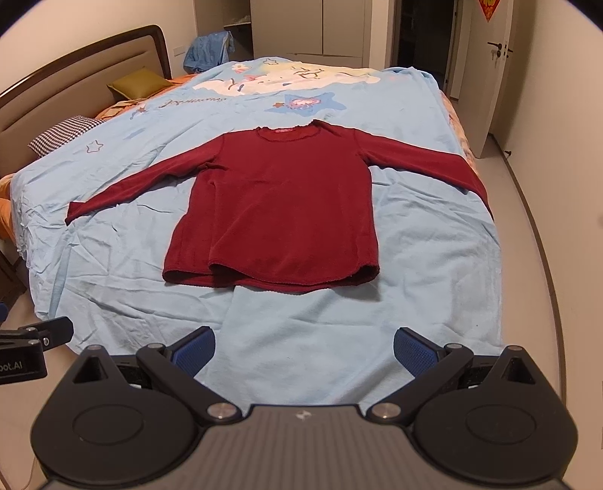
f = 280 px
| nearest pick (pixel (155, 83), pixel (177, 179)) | Pixel (177, 179) |
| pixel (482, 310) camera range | 38.2 cm |
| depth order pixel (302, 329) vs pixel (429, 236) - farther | Pixel (429, 236) |
